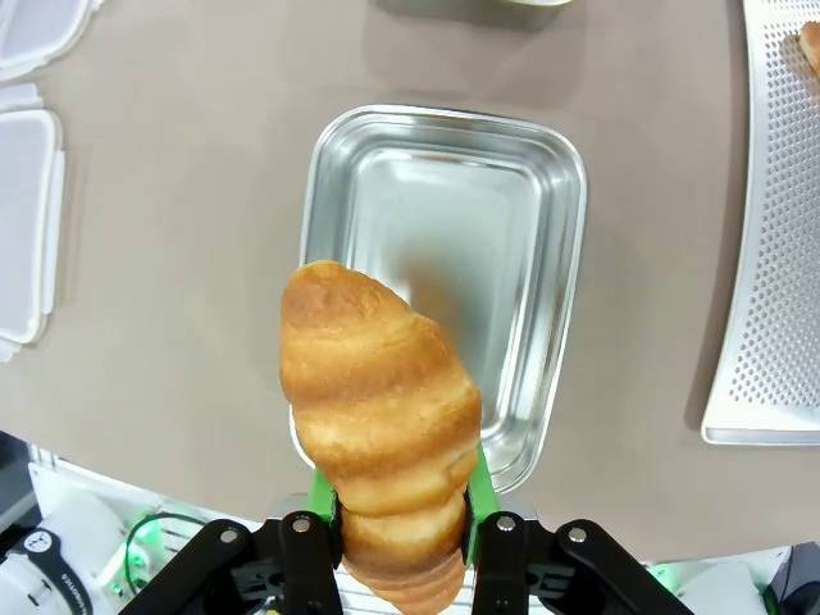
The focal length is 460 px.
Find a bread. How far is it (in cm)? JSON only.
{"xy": [378, 410], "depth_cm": 10.7}
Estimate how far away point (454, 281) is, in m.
0.263
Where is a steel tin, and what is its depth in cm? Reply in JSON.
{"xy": [513, 256], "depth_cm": 25.7}
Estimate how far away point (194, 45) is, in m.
0.243
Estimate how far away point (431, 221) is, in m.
0.256
